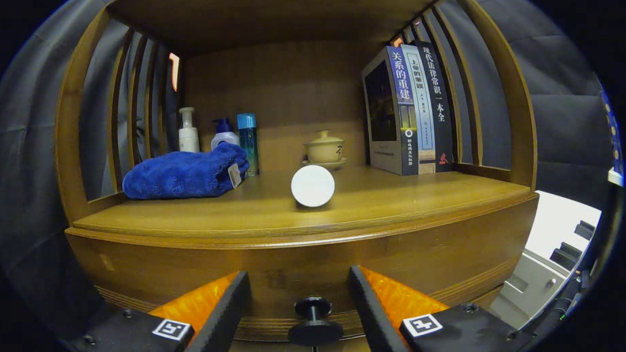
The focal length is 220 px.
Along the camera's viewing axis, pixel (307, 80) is 47.8 cm out.
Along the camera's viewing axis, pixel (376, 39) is 46.1 cm out.
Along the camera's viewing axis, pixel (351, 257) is 13.4 cm out.
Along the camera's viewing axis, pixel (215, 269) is 12.9 cm out.
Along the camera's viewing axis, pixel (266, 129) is 49.6 cm out.
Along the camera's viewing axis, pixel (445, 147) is 31.6 cm out.
